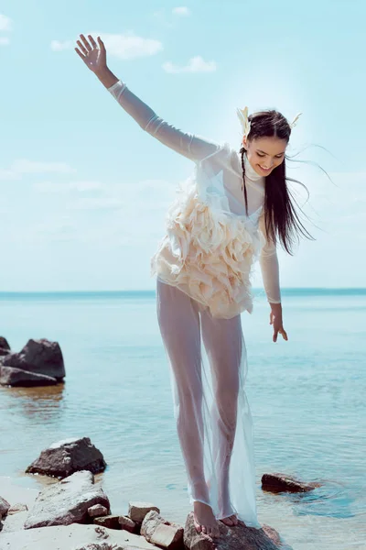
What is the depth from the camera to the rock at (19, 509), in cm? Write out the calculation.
Opposite edges: (7, 512), (27, 507)
Physical size parallel to the image plane ≈ 13.4 cm
Size in the image = √((27 - 7)² + (512 - 507)²) = 21 px
Focal length ≈ 760 px
Depth = focal length × physical size / size in the image = 760 × 13.4 / 21 = 485.0 cm
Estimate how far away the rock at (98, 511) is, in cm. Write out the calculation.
Opposite edges: (87, 513), (108, 510)
Physical size parallel to the image plane ≈ 11.8 cm
Size in the image = √((108 - 87)² + (513 - 510)²) = 21 px
Depth = focal length × physical size / size in the image = 760 × 11.8 / 21 = 427.0 cm
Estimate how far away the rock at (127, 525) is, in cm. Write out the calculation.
Opposite edges: (118, 520), (139, 528)
Physical size parallel to the image plane ≈ 12.6 cm
Size in the image = √((139 - 118)² + (528 - 520)²) = 22 px
Depth = focal length × physical size / size in the image = 760 × 12.6 / 22 = 435.3 cm
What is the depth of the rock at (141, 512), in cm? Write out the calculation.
Opposite edges: (127, 512), (159, 512)
Physical size parallel to the image plane ≈ 18.0 cm
Size in the image = 159 - 127 = 32 px
Depth = focal length × physical size / size in the image = 760 × 18.0 / 32 = 427.5 cm
